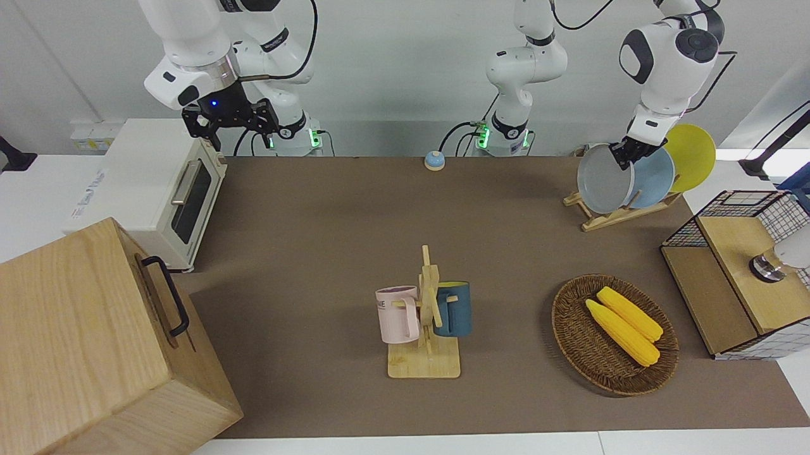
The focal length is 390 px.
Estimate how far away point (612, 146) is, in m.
0.906
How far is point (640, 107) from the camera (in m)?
0.791
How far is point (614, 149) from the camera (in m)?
0.902
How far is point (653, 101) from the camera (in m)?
0.761
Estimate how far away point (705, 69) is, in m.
0.675
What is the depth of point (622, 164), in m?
0.957
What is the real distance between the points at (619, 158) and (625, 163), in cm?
4.4
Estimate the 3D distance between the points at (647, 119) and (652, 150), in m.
0.173
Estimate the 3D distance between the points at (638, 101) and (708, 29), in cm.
16.0
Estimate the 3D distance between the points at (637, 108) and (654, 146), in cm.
16.8
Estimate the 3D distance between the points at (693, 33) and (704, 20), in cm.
10.1
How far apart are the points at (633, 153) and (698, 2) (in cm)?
30.7
